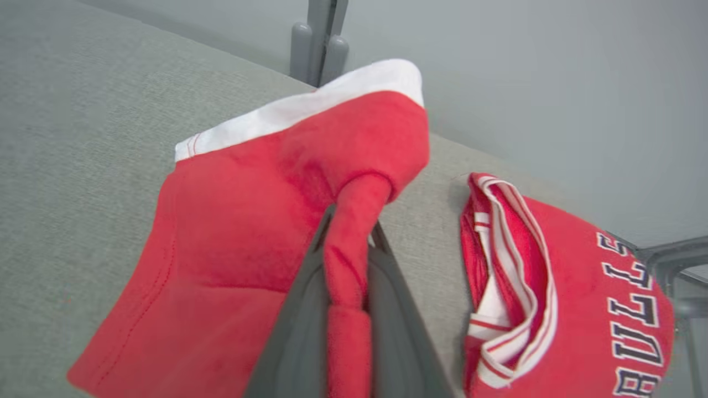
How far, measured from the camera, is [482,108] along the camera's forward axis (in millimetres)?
536

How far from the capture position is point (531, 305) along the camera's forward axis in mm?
190

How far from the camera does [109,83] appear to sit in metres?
0.225

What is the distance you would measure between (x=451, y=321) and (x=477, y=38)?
0.430 m

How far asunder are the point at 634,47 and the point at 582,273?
37.4cm

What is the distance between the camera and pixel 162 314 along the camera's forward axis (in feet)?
0.514

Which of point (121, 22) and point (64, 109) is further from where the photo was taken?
point (121, 22)

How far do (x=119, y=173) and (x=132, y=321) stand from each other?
0.343ft

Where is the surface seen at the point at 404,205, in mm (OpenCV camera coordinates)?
(47, 9, 245)

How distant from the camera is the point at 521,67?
44.6cm

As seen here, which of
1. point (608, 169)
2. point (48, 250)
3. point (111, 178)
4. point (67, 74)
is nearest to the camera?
point (48, 250)

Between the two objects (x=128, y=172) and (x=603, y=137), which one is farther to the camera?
(x=603, y=137)

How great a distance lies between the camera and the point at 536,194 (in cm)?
30.3

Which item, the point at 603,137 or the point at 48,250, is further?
the point at 603,137

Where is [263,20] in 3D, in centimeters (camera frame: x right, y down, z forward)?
(-16.6, -32.7, 50.2)

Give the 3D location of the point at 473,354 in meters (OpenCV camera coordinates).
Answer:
(0.086, 0.113, 0.189)

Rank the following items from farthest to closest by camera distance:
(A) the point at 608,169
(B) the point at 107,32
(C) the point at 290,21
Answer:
(A) the point at 608,169
(C) the point at 290,21
(B) the point at 107,32

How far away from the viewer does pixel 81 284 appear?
15.9 cm

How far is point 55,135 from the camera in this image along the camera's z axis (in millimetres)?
193

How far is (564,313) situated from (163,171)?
0.329m

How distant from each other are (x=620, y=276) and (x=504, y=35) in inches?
14.45

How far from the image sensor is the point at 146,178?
196 millimetres

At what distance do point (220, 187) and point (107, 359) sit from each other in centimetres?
11.5
